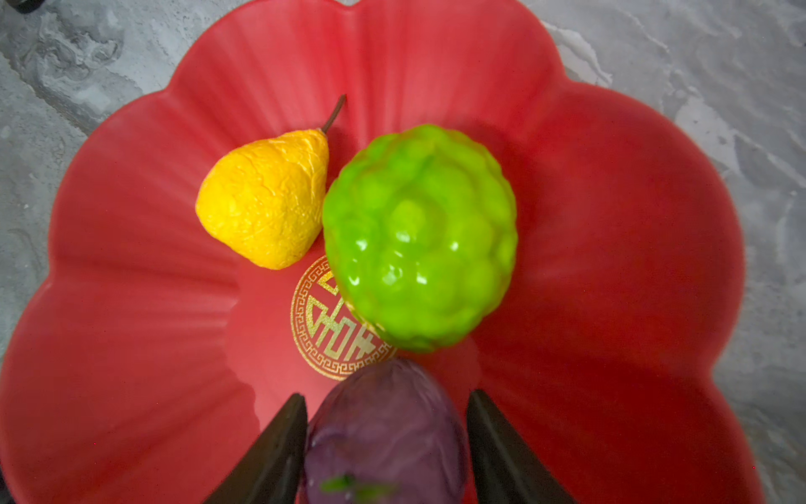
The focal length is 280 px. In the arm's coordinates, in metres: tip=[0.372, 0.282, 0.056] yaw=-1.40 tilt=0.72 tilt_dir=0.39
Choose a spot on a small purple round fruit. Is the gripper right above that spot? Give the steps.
Small purple round fruit: at (383, 431)
Going straight down, the gripper lands at: (380, 407)
Gap right in the picture ~ 0.004 m
Gap up in the picture ~ -0.003 m
Picture right, in the arm's axes = (cos(yaw), sin(yaw)) = (cos(-1.40), sin(-1.40)) = (0.170, -0.985)
Picture up, in the arm's axes = (-sin(yaw), cos(yaw)) = (0.985, 0.170)
Move = gap right * picture right + gap up * picture up = 0.004 * (0.170, -0.985) + (-0.003) * (0.985, 0.170) = (-0.002, -0.004) m
Goal = tip + move = (0.372, 0.282) + (-0.002, -0.004) = (0.370, 0.278) m
Distance to move = sqrt((-0.002)**2 + (-0.004)**2) = 0.004 m
Lined up (within 0.02 m)? 0.004 < 0.02, so yes
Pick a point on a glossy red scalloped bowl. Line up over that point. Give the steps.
Glossy red scalloped bowl: at (130, 349)
Going straight down, the gripper lands at: (380, 407)
Gap right in the picture ~ -0.121 m
Gap up in the picture ~ 0.015 m
Picture right, in the arm's axes = (cos(yaw), sin(yaw)) = (cos(-1.40), sin(-1.40)) = (0.170, -0.985)
Picture up, in the arm's axes = (-sin(yaw), cos(yaw)) = (0.985, 0.170)
Move = gap right * picture right + gap up * picture up = -0.121 * (0.170, -0.985) + 0.015 * (0.985, 0.170) = (-0.006, 0.122) m
Goal = tip + move = (0.372, 0.282) + (-0.006, 0.122) = (0.366, 0.404) m
Distance to move = sqrt((-0.006)**2 + 0.122**2) = 0.122 m
Lined up before the move (within 0.02 m)? 0.122 >= 0.02, so no
